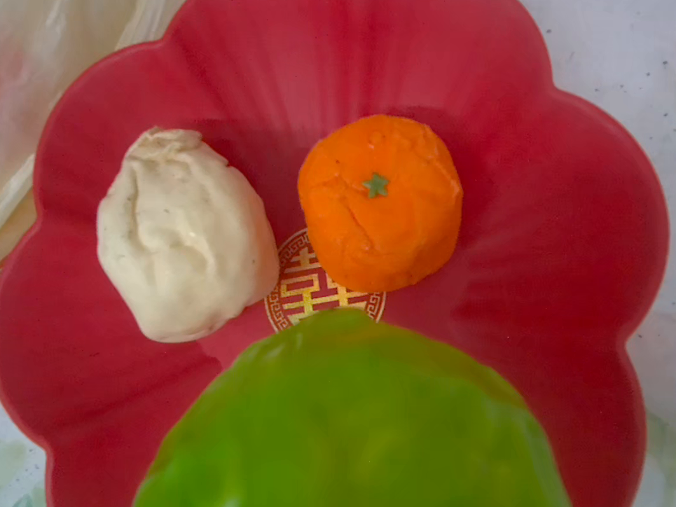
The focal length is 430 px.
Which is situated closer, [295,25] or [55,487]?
[55,487]

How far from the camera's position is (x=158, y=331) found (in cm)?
16.5

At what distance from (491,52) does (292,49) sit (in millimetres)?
89

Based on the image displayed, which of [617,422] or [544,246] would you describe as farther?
[544,246]

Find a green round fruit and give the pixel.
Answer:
(354, 483)

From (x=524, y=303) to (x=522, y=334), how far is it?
0.012 meters

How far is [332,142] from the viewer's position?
16.3 centimetres

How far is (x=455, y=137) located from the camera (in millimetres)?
189

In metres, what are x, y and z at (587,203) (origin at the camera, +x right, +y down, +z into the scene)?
(0.091, -0.017, 0.153)

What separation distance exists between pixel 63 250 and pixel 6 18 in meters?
0.088

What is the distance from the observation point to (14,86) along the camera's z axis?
0.627 feet

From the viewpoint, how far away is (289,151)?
219 mm

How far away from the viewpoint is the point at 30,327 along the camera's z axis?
183mm

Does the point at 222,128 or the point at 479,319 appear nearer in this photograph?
the point at 479,319

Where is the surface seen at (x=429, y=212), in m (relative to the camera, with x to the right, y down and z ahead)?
(0.034, -0.013, 0.155)

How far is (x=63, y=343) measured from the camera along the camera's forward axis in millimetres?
187

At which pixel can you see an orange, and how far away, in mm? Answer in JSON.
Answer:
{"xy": [379, 203], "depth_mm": 156}

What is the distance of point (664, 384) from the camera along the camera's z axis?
0.566 feet

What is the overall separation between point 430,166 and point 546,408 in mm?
92
